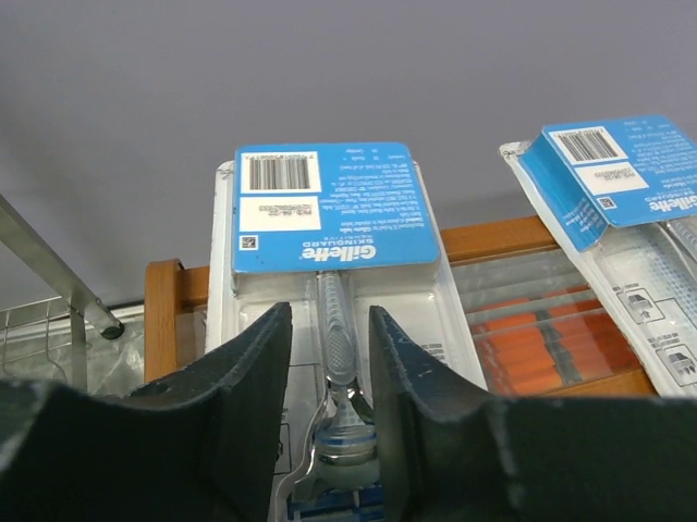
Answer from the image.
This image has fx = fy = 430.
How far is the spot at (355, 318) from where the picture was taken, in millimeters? 169 millimeters.
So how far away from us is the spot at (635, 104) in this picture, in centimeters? 39.4 centimeters.
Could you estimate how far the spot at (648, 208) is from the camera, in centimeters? 19.5 centimeters.
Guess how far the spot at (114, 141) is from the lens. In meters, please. 0.314 meters.
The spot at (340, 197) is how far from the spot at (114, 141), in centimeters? 22.6 centimeters.
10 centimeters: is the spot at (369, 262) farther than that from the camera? Yes.
